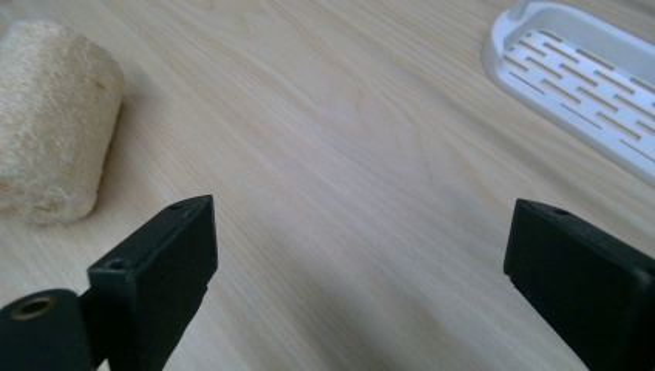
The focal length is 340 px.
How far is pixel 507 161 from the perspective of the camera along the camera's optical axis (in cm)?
16.3

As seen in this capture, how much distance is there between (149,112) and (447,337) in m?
0.181

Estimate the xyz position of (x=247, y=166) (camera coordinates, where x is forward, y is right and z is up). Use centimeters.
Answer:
(16.5, -3.9, 0.9)

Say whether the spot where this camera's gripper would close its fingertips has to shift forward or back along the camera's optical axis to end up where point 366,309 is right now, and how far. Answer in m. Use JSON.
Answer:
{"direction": "forward", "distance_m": 0.020}

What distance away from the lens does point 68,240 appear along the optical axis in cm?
14.8

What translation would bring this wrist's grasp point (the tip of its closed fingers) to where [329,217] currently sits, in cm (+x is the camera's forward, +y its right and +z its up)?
(3.9, -0.8, -0.8)

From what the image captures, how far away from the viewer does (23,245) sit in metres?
0.148

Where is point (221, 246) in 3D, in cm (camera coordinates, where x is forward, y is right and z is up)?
(14.6, -4.6, -2.7)

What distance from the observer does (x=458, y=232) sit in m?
0.147

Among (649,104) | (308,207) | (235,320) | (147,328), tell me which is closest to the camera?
(147,328)

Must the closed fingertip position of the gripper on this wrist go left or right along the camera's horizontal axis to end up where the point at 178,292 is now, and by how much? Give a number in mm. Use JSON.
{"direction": "left", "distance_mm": 40}

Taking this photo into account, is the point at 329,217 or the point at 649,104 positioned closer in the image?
the point at 329,217

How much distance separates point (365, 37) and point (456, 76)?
2.36 inches

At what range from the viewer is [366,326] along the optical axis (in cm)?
13.0

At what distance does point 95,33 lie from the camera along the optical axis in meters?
0.213

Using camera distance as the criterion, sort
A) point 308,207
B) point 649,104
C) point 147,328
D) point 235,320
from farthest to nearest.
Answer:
point 649,104 → point 308,207 → point 235,320 → point 147,328

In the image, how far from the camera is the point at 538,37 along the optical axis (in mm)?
200

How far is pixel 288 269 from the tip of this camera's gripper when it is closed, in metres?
0.048

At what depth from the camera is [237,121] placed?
0.178 m

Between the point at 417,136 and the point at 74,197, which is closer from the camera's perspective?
the point at 74,197

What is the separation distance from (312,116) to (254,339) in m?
0.110

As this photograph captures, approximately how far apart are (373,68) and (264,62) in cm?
6.4

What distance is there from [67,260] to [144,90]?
3.86 inches

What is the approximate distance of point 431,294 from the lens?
0.442 feet

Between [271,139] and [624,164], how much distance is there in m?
0.172

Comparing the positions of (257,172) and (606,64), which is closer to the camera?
(257,172)

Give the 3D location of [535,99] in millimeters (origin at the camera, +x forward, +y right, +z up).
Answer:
(175, 110, 45)
